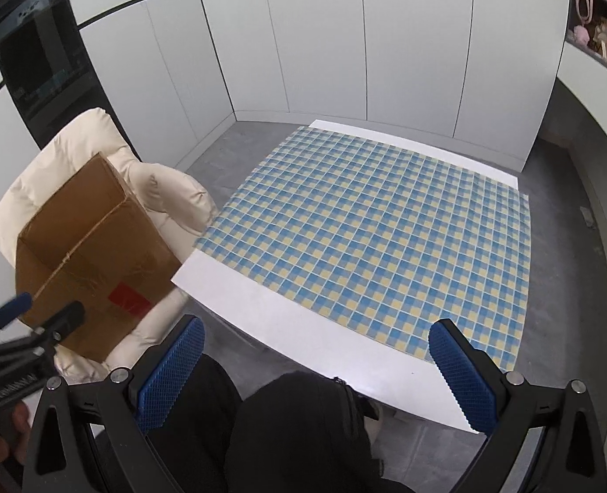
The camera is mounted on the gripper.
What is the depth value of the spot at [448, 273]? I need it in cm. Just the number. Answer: 37.4
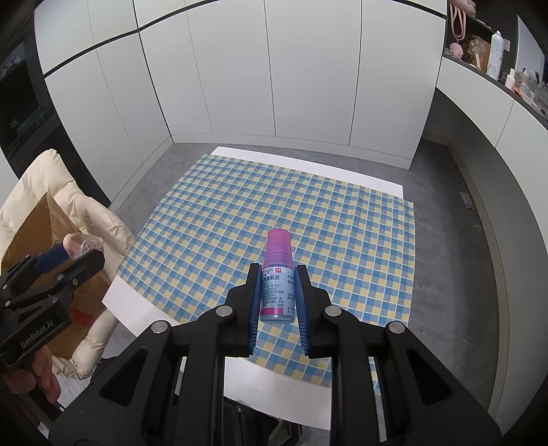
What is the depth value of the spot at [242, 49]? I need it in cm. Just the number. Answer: 82.8
